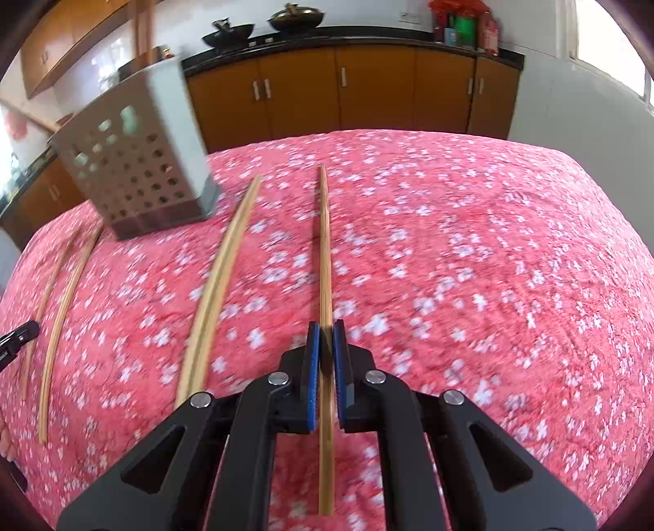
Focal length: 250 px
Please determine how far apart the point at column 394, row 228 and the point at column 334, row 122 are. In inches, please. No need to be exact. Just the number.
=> 51
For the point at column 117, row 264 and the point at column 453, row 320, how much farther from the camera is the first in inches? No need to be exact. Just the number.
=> 2
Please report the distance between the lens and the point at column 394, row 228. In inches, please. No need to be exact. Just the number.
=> 7
